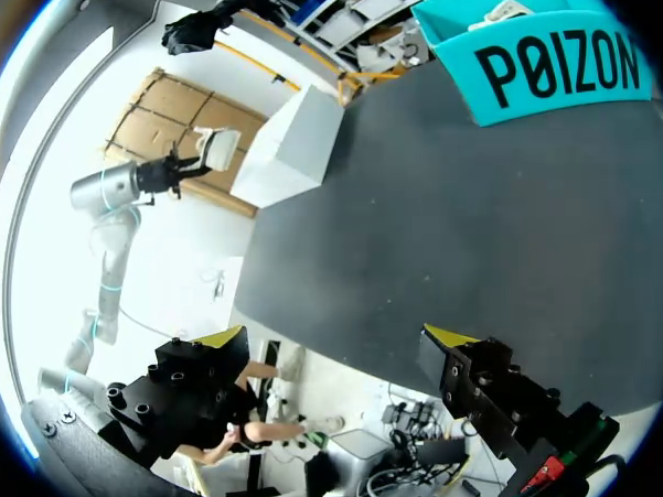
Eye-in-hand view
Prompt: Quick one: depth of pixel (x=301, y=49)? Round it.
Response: roughly 166 cm

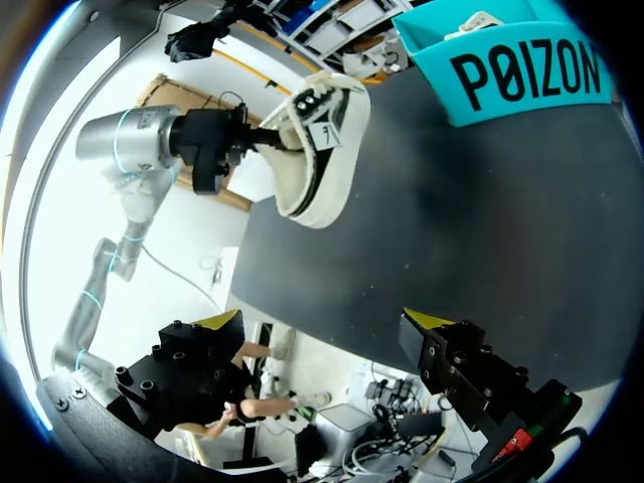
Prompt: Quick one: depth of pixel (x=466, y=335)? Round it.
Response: roughly 7 cm

